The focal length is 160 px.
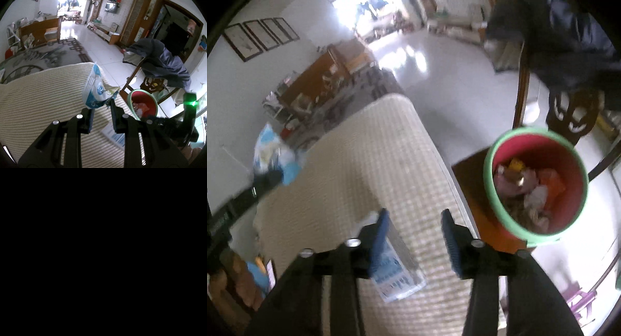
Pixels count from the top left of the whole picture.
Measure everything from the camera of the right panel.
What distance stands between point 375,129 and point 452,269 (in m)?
0.299

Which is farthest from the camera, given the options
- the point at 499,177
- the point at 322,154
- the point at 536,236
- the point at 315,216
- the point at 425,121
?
the point at 425,121

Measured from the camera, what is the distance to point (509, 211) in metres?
0.326

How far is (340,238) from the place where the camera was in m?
0.245

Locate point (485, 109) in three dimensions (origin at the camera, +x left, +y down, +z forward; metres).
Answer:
(-0.587, -0.533, 1.146)

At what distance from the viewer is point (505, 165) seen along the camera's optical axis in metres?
0.375

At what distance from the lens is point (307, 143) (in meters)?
0.470

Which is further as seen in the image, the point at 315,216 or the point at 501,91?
the point at 501,91

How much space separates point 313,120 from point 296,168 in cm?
56.5

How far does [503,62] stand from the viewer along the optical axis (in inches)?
15.49

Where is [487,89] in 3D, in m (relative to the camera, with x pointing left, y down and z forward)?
(-0.698, -0.803, 1.233)

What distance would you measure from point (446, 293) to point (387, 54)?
3.780 metres

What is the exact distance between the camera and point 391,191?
0.803 feet

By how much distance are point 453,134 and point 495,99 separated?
1.803 feet

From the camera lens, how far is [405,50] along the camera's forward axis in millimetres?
2401

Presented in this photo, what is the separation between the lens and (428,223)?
202 mm

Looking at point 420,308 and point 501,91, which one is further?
point 501,91

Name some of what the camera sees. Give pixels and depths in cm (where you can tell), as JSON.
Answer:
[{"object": "wrapper", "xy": [268, 147]}, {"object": "phone", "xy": [270, 274]}, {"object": "green-rimmed red bin", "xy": [489, 181], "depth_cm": 25.6}, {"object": "wooden stool", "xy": [470, 176], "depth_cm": 52.5}, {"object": "blue-and-white carton", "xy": [393, 274]}]
